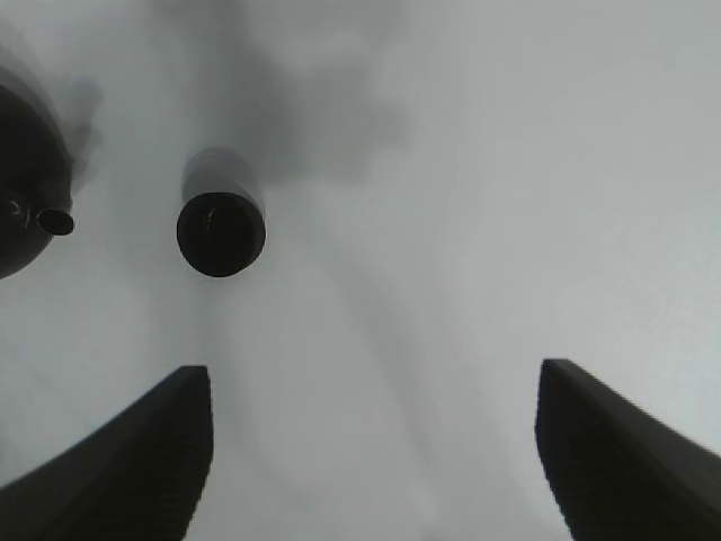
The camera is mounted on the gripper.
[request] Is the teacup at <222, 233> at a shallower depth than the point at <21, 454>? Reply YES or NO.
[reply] YES
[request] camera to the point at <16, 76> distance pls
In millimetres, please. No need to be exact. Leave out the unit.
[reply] 359
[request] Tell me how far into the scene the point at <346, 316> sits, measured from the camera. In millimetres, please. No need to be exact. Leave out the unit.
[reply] 361
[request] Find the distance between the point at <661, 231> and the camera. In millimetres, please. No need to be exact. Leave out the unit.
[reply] 323
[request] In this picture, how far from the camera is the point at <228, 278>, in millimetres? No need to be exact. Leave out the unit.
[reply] 368
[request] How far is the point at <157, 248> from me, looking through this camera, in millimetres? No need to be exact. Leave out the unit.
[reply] 371
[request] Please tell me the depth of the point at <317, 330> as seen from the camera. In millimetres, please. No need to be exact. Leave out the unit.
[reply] 366
